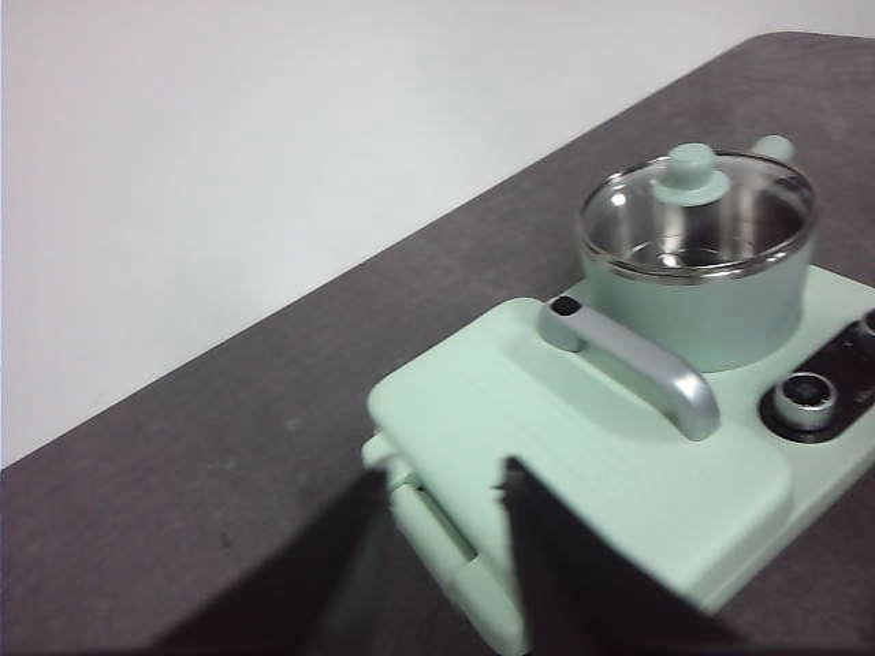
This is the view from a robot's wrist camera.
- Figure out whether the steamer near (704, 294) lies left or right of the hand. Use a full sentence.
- In this image, the steamer near (704, 294) sits on the gripper's right.
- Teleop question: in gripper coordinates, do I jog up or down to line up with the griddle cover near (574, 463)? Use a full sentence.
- In the gripper frame, the vertical direction toward the griddle cover near (574, 463) is down.
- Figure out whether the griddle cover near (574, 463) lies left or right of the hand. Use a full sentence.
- In this image, the griddle cover near (574, 463) sits on the gripper's right.
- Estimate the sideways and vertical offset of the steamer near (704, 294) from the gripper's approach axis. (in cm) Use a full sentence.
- To center the steamer near (704, 294) on the tool axis, the gripper moves 16.0 centimeters right and 4.6 centimeters down.
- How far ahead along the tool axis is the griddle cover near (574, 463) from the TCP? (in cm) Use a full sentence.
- In the pointing direction, the distance still to close between the jaws and the griddle cover near (574, 463) is 21.2 centimeters.
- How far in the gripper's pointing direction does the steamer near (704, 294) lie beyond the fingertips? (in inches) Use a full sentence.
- The approach depth from the fingertips to the steamer near (704, 294) is about 10.5 inches.
